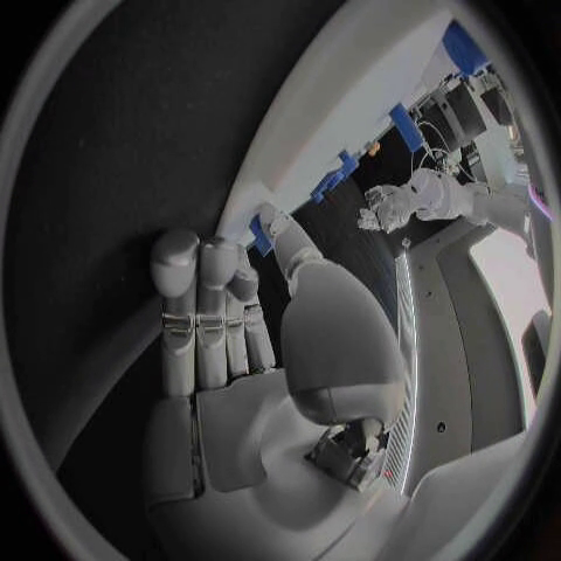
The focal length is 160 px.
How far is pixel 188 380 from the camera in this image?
0.073 metres

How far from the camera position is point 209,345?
0.266ft

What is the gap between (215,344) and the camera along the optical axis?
0.272 ft

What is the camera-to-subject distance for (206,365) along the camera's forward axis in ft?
0.267

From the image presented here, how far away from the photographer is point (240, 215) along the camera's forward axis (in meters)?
0.102

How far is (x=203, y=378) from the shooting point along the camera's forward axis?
0.265 ft

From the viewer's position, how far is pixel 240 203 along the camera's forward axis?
86 mm

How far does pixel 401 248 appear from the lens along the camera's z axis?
2296 millimetres

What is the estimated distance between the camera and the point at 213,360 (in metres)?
0.083
